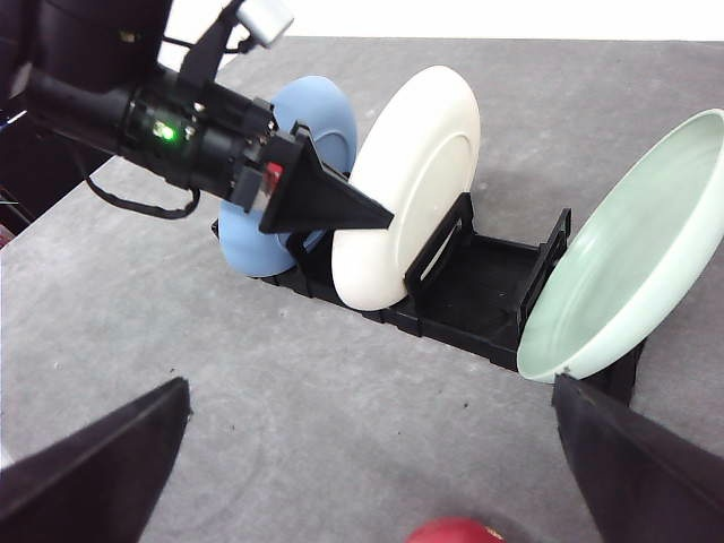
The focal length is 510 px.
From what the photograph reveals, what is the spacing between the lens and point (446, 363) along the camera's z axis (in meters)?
0.429

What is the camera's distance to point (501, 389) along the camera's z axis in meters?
0.399

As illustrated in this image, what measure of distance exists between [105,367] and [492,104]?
54.9 centimetres

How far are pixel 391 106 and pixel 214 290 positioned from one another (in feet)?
1.078

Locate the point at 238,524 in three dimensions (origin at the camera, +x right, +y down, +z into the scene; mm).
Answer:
(-102, 194, 392)

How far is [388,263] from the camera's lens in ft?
1.252

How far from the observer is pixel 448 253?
47.7 cm

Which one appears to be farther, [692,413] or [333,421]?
[333,421]

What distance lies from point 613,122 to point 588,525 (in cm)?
41.8

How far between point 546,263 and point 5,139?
1.675 metres

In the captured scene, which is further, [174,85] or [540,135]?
[540,135]

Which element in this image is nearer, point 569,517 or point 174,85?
point 174,85

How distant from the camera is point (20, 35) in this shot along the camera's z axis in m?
0.258

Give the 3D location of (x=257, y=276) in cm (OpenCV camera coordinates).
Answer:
(-11.0, 0.6, 49.3)

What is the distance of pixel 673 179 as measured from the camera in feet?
1.147

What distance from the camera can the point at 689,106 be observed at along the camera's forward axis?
53.8 centimetres

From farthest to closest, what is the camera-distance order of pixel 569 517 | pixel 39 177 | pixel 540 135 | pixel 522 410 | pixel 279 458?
pixel 39 177 > pixel 540 135 > pixel 279 458 > pixel 522 410 > pixel 569 517

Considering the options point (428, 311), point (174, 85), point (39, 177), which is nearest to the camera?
point (174, 85)

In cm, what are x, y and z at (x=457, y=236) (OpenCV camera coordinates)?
(8.0, -3.1, 47.6)

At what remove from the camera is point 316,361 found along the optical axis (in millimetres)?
471

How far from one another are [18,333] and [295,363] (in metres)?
0.407

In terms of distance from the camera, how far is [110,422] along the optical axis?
8.8 centimetres

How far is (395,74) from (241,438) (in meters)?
0.578
